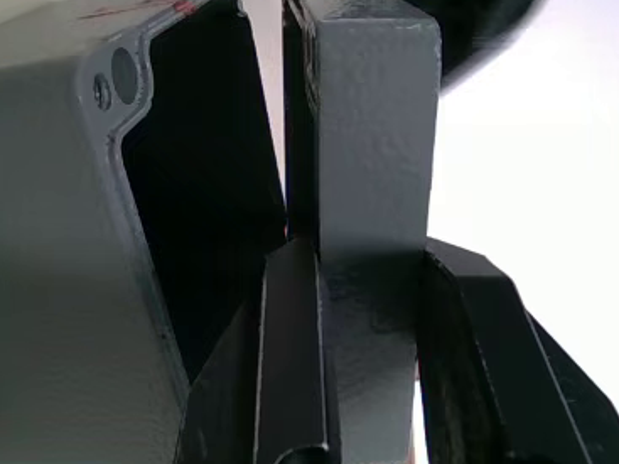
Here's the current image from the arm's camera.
Input: Taking the lid seen at x=368, y=118 as the reference, how far behind it is the spot at pixel x=122, y=449 in depth? [inches] Number only.
Output: 0.8
Input: Estimate how far from the lens the box seen at x=4, y=270 is. [inches] Number only.
Output: 3.5
Input: What's the distance to the spot at pixel x=319, y=130 from the camera position? [inches] Number only.
Output: 3.3
Input: 9 in: is the spot at pixel x=142, y=243 farther than that from the camera?
Output: no
Input: Distance of the spot at pixel x=46, y=156 from the lens? [inches] Number only.
Output: 3.2
